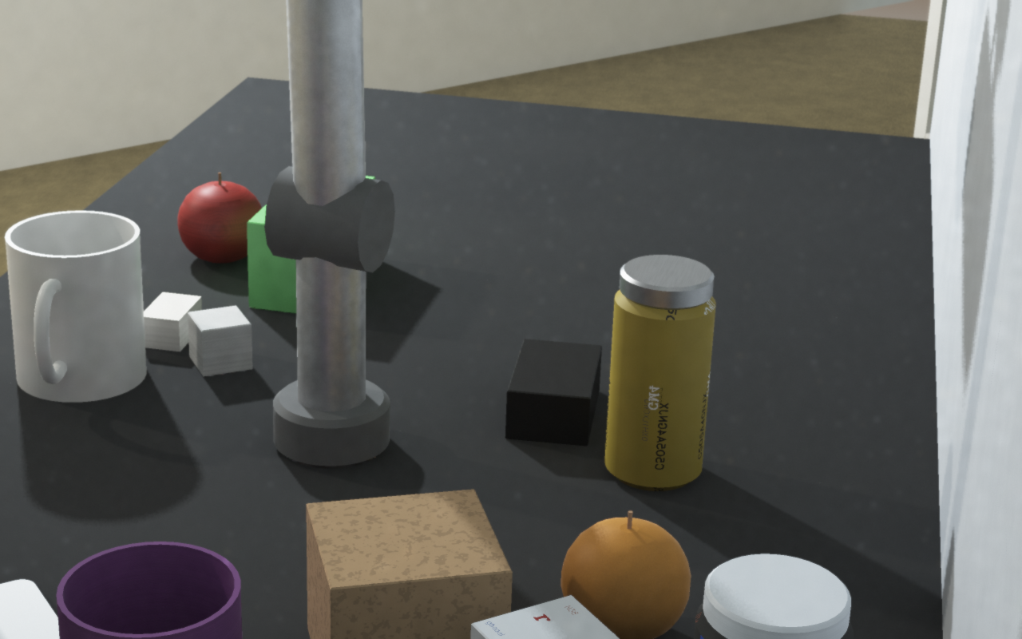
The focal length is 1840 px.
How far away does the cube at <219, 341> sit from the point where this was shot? Depth: 131cm.
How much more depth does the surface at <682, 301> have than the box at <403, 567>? Estimated 19cm.
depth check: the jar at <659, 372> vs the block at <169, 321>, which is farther I think the block.
